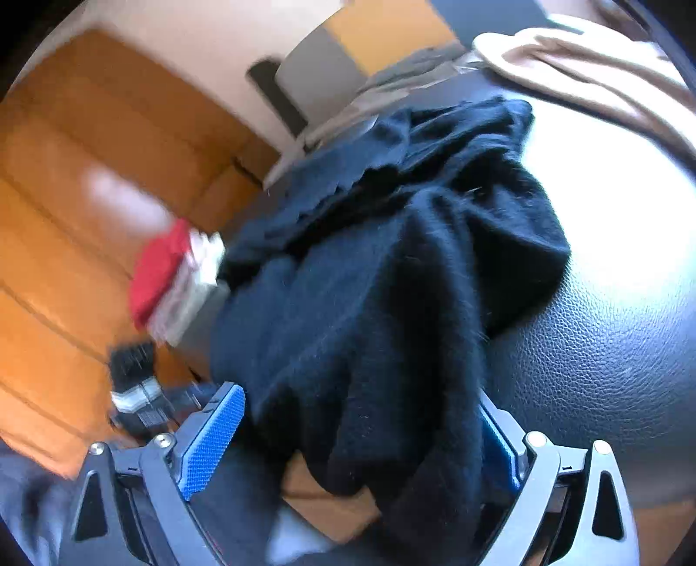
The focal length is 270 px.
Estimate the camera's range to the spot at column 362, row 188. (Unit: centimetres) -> Estimated at 23.9 cm.
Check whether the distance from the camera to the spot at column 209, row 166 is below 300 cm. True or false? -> true
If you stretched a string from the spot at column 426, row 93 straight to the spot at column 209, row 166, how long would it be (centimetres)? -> Looks like 127.1 cm.
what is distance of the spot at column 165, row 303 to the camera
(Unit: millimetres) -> 531 mm or so.
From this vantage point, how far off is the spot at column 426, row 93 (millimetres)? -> About 365 mm from the camera.
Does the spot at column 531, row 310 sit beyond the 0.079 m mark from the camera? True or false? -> true
